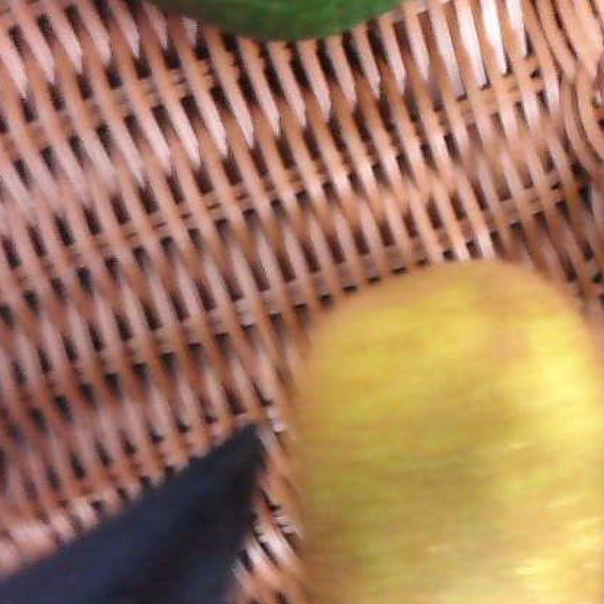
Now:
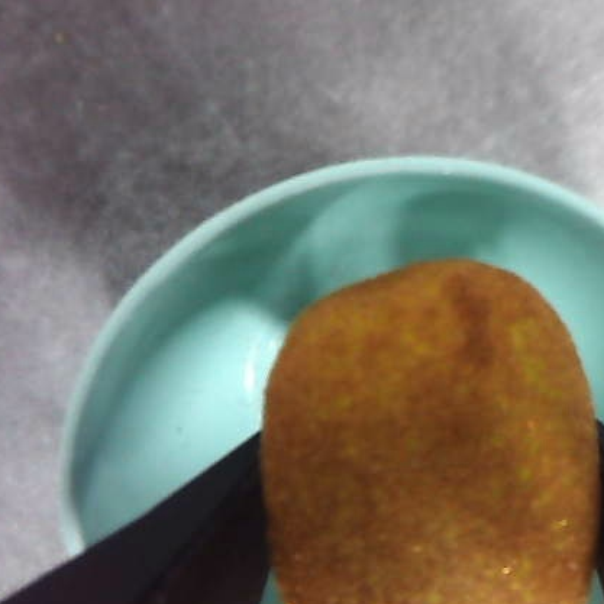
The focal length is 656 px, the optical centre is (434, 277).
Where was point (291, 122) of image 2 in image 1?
out of view
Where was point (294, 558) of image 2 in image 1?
moved
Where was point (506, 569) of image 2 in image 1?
moved
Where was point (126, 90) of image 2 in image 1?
out of view
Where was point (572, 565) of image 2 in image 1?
moved
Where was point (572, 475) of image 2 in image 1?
moved
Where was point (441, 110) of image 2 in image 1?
out of view
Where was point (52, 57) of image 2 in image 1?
out of view
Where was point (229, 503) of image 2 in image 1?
on the gripper
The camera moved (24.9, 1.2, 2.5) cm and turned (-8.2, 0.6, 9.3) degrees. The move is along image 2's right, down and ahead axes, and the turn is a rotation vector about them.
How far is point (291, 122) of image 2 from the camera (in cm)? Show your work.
In image 1: out of view, so can't triangulate
Depth ≈ 15.7 cm
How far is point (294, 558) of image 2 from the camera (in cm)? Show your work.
In image 1: it moved, so can't triangulate
Depth ≈ 9.8 cm
